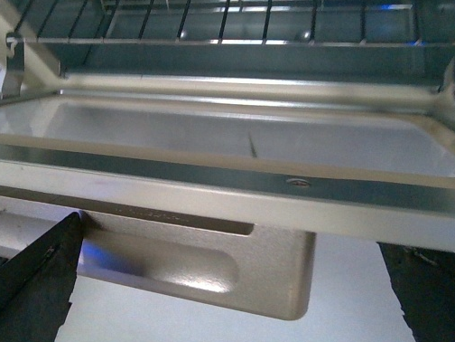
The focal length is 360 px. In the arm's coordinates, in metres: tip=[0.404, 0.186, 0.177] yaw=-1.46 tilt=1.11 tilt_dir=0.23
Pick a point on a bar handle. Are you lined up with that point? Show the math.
Bar handle: at (132, 251)
Where the gripper would land if it went straight down: (222, 222)
Gap right in the image ≈ -0.024 m
Gap up in the image ≈ -0.008 m
Image right, in the arm's axes = (cos(yaw), sin(yaw)) = (cos(-1.46), sin(-1.46)) = (0.111, -0.994)
Image up, in the arm's axes = (-sin(yaw), cos(yaw)) = (0.994, 0.111)
Move = gap right * image right + gap up * image up = -0.024 * (0.111, -0.994) + (-0.008) * (0.994, 0.111) = (-0.011, 0.023) m
Goal = tip + move = (0.404, 0.186) + (-0.011, 0.023) = (0.393, 0.209) m
Distance to move = sqrt((-0.011)^2 + 0.023^2) = 0.025 m
Lined up (within 0.02 m)? 0.025 >= 0.02, so no
